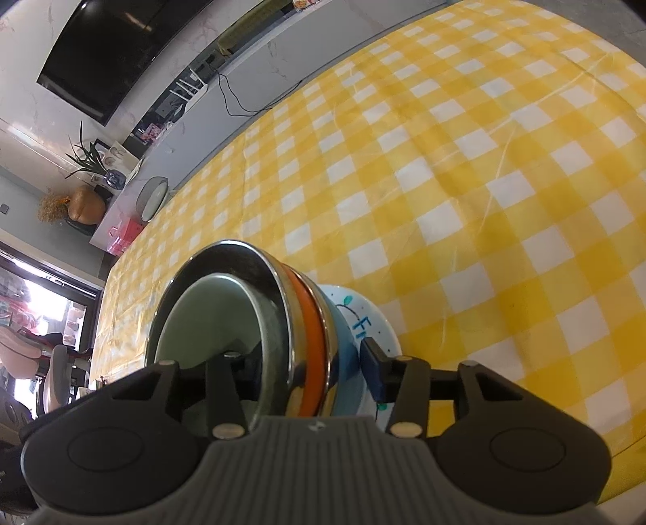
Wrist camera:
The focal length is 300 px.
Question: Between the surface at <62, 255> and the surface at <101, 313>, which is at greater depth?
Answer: The surface at <62, 255>.

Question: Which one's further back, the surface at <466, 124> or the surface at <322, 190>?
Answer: The surface at <322, 190>.

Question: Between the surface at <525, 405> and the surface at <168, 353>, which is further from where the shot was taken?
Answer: The surface at <168, 353>.

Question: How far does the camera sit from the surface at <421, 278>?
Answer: 0.206 m.

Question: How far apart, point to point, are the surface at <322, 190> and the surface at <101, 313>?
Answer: 0.726 m.

